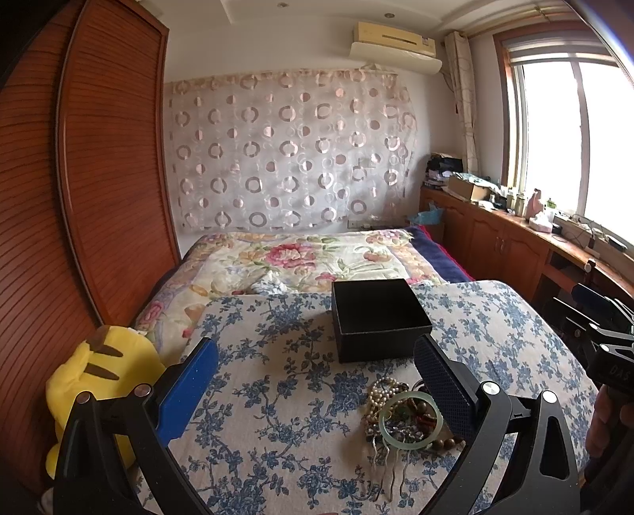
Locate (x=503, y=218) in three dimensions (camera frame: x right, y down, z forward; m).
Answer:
(1.207, -0.332, 1.204)

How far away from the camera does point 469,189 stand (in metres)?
1.519

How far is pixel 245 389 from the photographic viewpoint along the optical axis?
0.907 ft

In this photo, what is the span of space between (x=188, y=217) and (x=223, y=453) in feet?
7.413

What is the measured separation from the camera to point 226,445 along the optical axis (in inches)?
8.02

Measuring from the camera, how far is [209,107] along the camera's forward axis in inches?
63.75

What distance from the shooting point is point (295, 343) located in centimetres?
35.4

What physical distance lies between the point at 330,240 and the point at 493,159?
64.90 inches

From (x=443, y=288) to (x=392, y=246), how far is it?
0.943 meters

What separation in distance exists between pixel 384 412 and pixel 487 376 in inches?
6.89

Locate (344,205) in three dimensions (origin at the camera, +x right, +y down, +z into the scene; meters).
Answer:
(0.260, -0.594, 2.198)

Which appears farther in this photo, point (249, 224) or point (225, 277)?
point (249, 224)

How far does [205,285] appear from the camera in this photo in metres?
0.943

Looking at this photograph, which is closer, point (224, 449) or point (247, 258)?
point (224, 449)

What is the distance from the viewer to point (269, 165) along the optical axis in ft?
6.399

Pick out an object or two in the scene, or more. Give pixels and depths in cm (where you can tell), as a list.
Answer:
- yellow plush toy (103, 380)
- floral quilt (309, 257): 127.2 cm
- open black box (378, 317): 39.4 cm
- metal hair comb (393, 480)
- pale green jade bangle (381, 420)
- wooden wardrobe (99, 178)

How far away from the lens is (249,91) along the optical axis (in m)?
1.617

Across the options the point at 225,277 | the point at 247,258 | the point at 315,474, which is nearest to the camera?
the point at 315,474
